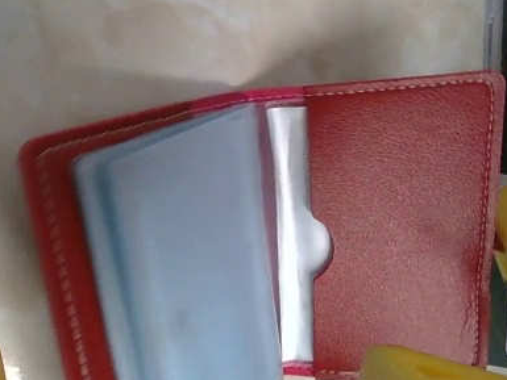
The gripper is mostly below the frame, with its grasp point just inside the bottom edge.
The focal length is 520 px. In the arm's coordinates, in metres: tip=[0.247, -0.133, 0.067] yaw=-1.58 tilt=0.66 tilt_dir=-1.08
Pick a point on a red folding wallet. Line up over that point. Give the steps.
Red folding wallet: pixel (404, 149)
Spot straight below the gripper: (115, 316)
Error right in the picture ≈ 0.094 m
Error up in the picture ≈ 0.034 m
Picture right, in the arm's axes = (cos(yaw), sin(yaw)) = (cos(-1.58), sin(-1.58)) = (-0.009, -1.000)
Picture up, in the arm's axes = (-sin(yaw), cos(yaw)) = (1.000, -0.009)
Move = error right · picture right + error up · picture up = 0.094 · (-0.009, -1.000) + 0.034 · (1.000, -0.009) = (0.033, -0.094) m
Goal = tip + move = (0.247, -0.133) + (0.033, -0.094) = (0.280, -0.227) m
Distance to move = √(0.033² + (-0.094)²) = 0.100 m
Lined up already (within 0.02 m)? 0.100 ≥ 0.02, so no
